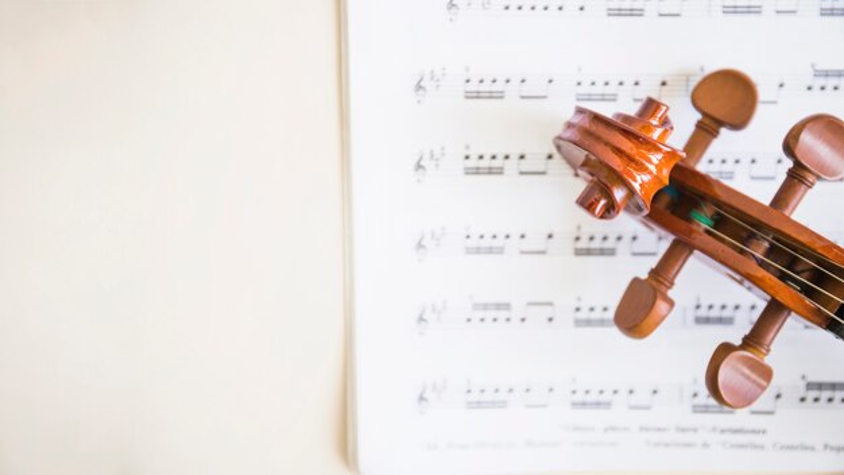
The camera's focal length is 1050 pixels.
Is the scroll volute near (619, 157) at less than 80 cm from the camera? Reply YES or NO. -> YES.
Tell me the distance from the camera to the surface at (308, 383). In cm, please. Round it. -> 44 cm.
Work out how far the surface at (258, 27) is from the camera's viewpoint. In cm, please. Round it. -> 43 cm.
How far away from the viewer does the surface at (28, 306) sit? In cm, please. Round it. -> 44 cm.
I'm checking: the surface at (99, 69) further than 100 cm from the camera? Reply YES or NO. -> NO.
